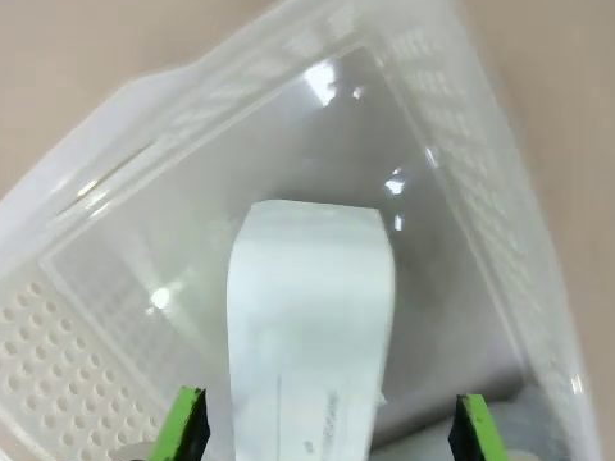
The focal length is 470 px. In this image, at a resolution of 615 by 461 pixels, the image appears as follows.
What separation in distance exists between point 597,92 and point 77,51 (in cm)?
21.8

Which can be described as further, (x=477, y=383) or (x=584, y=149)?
(x=477, y=383)

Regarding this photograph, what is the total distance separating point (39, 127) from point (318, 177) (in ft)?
0.45

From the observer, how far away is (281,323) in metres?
0.13

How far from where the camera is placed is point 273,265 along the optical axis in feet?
0.42

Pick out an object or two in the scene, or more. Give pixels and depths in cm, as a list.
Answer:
- white box [310,329]: 13.2 cm

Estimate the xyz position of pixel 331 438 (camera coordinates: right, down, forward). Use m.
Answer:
(0.008, 0.069, 0.146)

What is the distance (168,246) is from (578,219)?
184 mm

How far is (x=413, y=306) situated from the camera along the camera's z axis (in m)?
0.20

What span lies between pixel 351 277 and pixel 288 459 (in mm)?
72

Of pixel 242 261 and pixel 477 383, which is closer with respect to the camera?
pixel 242 261

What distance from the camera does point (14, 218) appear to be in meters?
0.22

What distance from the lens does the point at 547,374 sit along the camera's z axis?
0.687ft

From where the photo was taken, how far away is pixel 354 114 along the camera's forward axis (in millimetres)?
176

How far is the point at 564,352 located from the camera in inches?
8.02

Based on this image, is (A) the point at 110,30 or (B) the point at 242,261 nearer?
(B) the point at 242,261

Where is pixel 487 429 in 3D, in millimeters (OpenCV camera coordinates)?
(48, 52, 110)

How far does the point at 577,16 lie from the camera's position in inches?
5.79
